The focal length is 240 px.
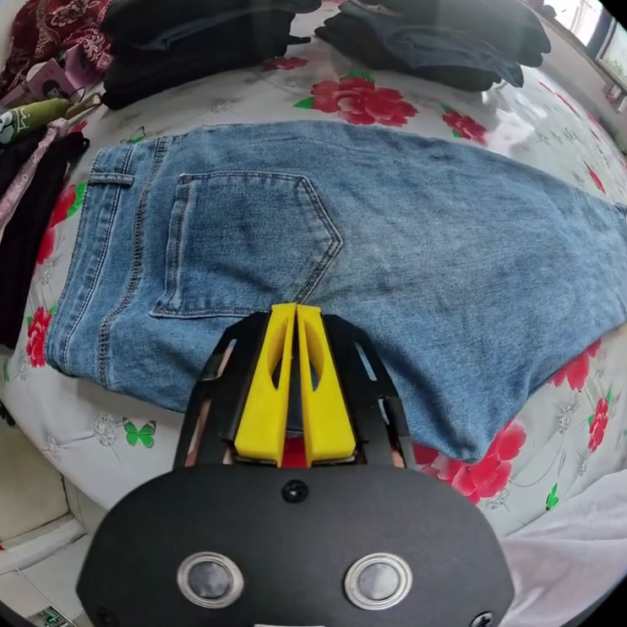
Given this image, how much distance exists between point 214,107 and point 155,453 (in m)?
0.449

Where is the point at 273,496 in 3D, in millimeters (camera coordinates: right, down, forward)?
(-9, 43, 45)

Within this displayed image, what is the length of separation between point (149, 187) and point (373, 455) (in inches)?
10.94

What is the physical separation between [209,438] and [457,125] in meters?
0.462

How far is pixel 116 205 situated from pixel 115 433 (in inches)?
9.50

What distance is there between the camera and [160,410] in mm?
178

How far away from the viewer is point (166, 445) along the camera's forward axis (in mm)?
172

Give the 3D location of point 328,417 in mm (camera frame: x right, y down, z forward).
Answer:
(5, 33, 72)

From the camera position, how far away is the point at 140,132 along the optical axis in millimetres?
244

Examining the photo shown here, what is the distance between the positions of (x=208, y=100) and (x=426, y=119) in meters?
0.338

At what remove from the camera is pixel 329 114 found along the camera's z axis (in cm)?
25.1

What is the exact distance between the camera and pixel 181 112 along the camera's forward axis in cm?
25.1

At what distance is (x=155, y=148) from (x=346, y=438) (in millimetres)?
316

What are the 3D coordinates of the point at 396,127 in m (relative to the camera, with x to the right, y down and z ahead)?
(0.116, -0.248, 0.250)

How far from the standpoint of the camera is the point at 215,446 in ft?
0.196

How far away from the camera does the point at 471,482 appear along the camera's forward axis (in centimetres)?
17.1

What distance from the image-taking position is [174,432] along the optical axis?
17.5cm

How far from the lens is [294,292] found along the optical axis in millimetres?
180
